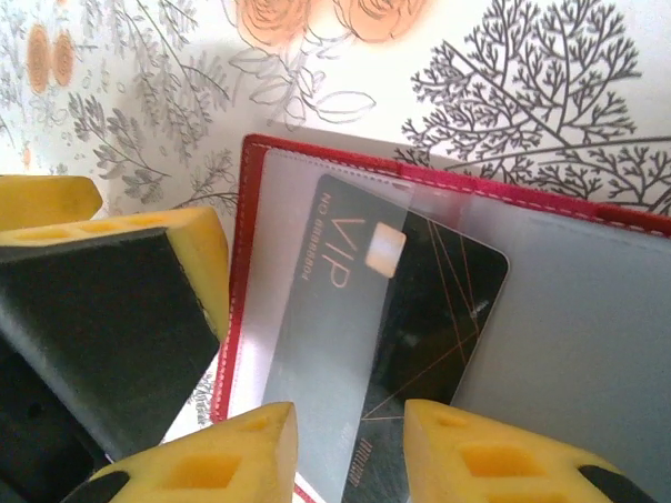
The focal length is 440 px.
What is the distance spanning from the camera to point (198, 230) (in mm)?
113

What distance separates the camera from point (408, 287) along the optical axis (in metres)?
0.103

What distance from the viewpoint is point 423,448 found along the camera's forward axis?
0.241 ft

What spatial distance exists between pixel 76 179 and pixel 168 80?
62 mm

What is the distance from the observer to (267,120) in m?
0.138

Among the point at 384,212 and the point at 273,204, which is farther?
the point at 273,204

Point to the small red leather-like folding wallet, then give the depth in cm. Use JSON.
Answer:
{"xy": [244, 278], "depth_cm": 14.8}

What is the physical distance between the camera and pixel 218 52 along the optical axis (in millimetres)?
152

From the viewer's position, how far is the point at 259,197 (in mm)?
141

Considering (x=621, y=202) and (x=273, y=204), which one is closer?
(x=621, y=202)

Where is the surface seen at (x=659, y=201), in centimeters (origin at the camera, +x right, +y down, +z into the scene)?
(5.7, -0.9, 7.4)

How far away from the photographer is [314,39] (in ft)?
0.403

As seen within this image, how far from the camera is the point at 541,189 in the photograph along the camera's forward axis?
0.087m

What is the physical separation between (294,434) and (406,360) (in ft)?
0.105

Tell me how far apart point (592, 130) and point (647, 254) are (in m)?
0.025

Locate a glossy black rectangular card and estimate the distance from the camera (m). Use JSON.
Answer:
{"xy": [431, 311], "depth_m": 0.100}

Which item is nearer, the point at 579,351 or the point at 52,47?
the point at 579,351

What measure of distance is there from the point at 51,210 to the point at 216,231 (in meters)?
0.103

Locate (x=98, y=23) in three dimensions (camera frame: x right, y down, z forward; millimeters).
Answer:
(-115, -110, 211)
